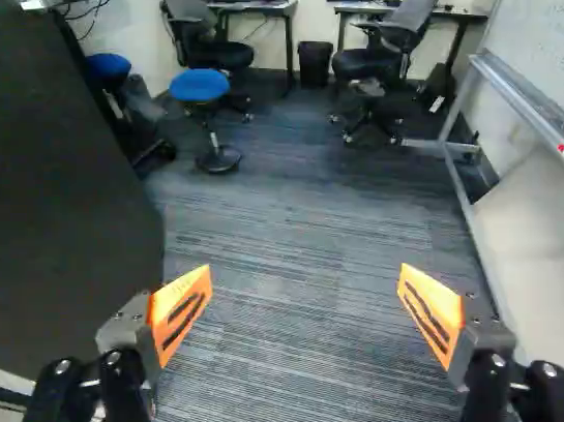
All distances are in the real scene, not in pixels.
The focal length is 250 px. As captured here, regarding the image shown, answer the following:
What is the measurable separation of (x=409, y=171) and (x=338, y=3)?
5.843 feet

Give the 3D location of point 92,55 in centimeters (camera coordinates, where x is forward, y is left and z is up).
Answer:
(181.9, 132.3, 109.2)

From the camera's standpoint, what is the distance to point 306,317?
103.0 centimetres

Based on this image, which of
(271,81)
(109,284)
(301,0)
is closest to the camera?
(109,284)

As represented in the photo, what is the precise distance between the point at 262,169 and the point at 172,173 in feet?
2.024

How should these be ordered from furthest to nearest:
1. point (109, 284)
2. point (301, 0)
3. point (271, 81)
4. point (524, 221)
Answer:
point (271, 81) > point (301, 0) > point (524, 221) > point (109, 284)

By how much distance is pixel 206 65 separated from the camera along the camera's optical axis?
2.010m

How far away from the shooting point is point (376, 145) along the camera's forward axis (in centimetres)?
191.6

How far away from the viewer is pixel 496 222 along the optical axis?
1127 mm

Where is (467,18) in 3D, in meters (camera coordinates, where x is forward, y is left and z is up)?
(1.830, -1.465, 1.532)

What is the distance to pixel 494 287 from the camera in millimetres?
979

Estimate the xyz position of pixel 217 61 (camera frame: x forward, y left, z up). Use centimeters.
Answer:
(190.2, 47.6, 112.0)

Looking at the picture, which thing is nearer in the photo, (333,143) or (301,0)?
(333,143)

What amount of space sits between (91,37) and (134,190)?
59.26 inches

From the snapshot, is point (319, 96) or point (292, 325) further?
point (319, 96)

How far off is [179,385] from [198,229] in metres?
0.735

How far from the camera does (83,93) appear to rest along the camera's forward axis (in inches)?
33.71

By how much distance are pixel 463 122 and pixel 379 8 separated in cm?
119.1

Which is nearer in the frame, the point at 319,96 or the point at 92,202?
the point at 92,202

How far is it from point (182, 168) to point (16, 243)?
4.520 ft

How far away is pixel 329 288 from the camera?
111.1cm

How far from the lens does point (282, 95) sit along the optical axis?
2.658m

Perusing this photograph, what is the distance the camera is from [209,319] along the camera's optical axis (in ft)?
3.459
